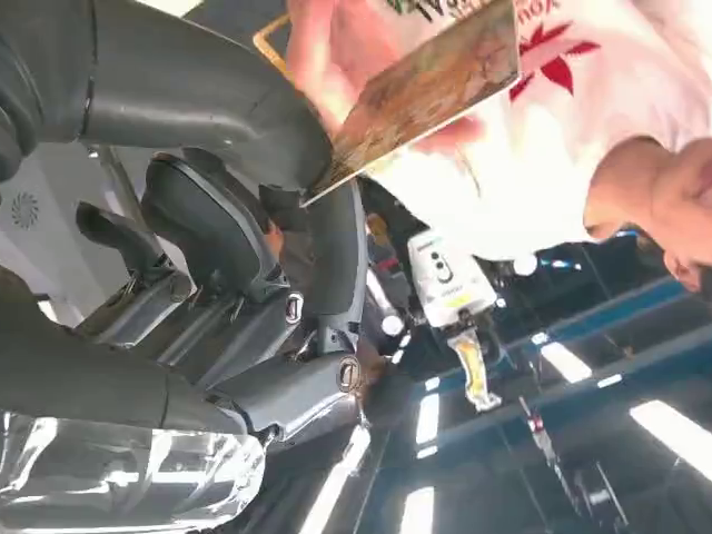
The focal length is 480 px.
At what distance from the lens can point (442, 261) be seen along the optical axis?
1.937 metres

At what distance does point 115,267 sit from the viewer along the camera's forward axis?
1208 mm

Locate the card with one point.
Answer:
(429, 83)

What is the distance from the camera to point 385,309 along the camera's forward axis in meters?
2.032

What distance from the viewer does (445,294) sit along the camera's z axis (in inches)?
76.02

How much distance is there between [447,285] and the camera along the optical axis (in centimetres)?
192.9
